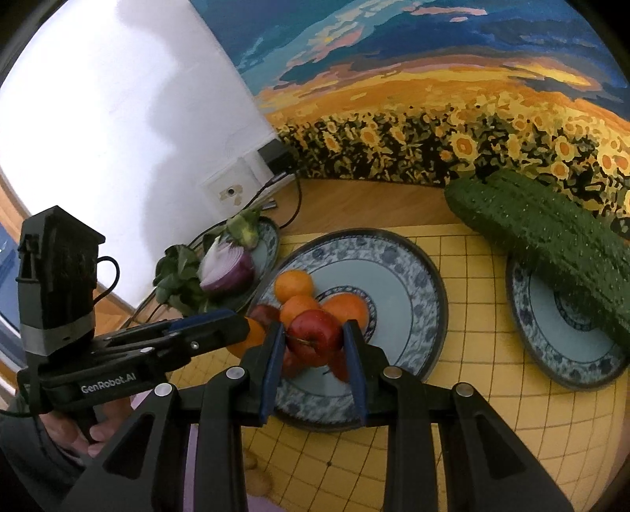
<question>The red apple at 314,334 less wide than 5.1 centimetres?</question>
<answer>yes</answer>
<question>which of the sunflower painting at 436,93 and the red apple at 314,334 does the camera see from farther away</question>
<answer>sunflower painting</answer>
